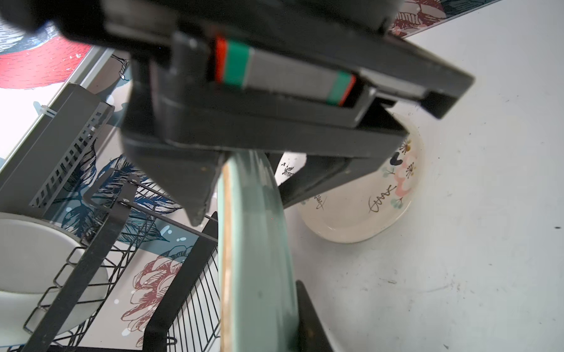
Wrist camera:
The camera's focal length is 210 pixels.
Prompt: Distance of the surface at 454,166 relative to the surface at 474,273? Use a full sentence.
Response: The surface at 474,273 and the surface at 454,166 are 10.4 centimetres apart.

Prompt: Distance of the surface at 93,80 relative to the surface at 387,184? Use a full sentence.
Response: The surface at 387,184 and the surface at 93,80 are 62.1 centimetres apart.

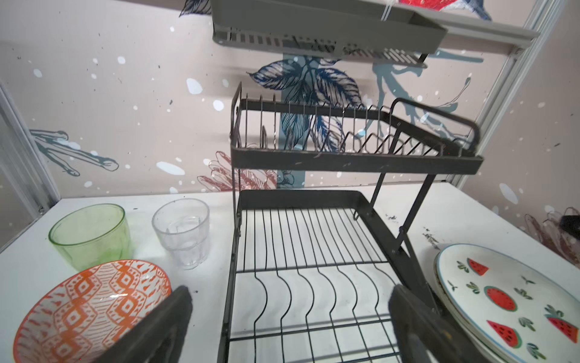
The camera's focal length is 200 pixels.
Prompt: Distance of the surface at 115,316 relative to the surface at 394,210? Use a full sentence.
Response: The surface at 394,210 and the surface at 115,316 are 58.7 centimetres apart.

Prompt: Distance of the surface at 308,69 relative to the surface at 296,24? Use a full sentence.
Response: The surface at 296,24 and the surface at 308,69 are 20.4 centimetres apart.

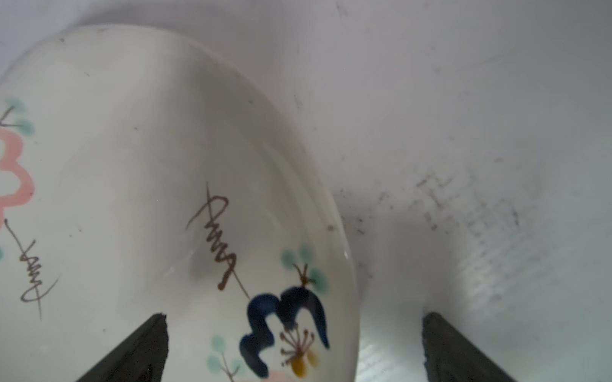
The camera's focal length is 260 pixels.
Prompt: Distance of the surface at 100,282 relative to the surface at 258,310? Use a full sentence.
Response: The surface at 258,310 and the surface at 100,282 are 8.4 centimetres apart.

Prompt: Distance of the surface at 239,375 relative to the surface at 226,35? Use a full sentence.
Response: The surface at 226,35 and the surface at 239,375 are 13.4 centimetres apart.

